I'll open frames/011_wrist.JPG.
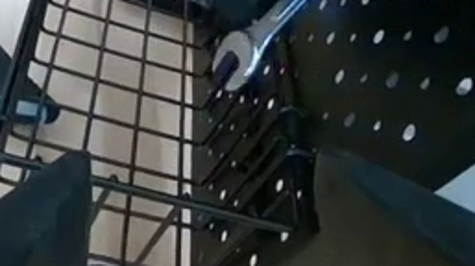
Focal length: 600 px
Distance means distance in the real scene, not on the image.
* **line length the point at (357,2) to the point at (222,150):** 12.9 cm
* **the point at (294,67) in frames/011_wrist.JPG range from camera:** 31.0 cm
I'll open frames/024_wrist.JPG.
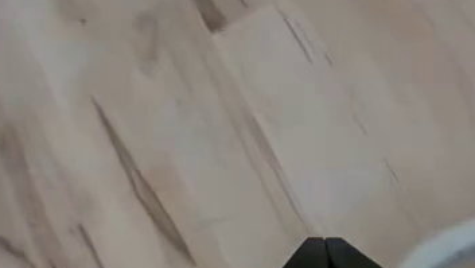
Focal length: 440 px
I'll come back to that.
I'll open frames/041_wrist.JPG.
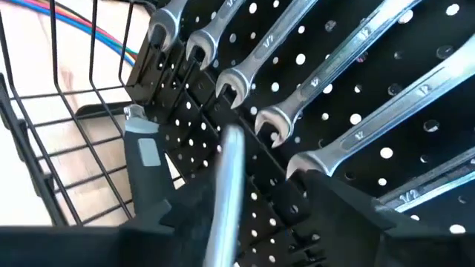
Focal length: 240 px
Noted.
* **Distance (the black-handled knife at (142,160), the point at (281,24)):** 14.3 cm
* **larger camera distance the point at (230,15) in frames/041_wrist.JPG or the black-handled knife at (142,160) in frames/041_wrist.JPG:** the black-handled knife at (142,160) in frames/041_wrist.JPG
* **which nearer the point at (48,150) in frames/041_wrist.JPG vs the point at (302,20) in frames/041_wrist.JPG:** the point at (302,20) in frames/041_wrist.JPG
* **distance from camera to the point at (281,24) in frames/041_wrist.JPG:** 12.8 cm
